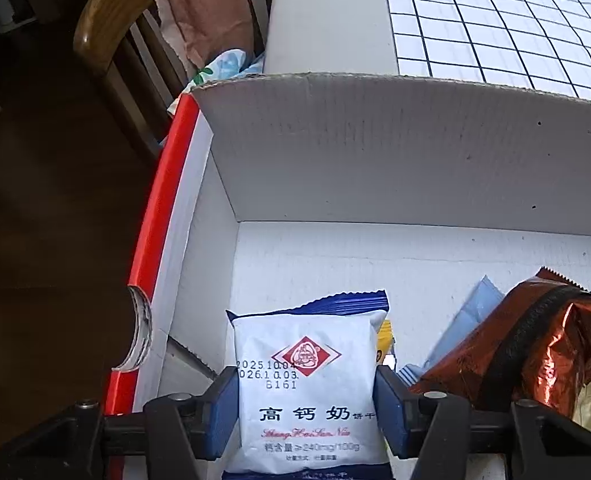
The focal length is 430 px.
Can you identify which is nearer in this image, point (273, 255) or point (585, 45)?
point (273, 255)

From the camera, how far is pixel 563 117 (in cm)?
16.2

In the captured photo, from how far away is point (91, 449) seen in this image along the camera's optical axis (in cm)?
7.1

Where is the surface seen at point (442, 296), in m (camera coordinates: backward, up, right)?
(-0.229, -0.031, 0.083)

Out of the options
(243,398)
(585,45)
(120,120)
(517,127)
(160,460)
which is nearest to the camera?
(160,460)

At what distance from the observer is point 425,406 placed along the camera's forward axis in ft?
0.332

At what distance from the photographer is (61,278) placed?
1.104 m

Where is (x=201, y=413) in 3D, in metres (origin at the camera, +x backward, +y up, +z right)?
(-0.102, -0.045, -0.025)

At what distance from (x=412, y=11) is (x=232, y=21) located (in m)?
0.364

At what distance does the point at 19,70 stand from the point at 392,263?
7.605 feet

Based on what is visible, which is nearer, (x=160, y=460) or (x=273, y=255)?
(x=160, y=460)

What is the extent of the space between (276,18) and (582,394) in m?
0.396

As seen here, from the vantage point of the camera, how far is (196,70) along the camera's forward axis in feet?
2.080

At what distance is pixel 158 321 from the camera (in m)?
0.139

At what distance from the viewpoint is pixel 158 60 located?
1.816 ft

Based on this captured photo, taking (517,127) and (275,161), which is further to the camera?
(275,161)

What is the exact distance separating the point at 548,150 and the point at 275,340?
0.524 ft

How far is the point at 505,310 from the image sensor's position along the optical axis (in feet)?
0.532

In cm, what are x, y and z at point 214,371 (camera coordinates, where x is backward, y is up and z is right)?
(-20.6, -6.6, -4.2)

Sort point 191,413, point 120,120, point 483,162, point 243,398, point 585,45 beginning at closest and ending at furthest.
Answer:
point 191,413 < point 243,398 < point 483,162 < point 585,45 < point 120,120

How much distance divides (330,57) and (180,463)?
0.338 meters

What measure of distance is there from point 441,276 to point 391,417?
13.7 centimetres

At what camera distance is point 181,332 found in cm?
16.5
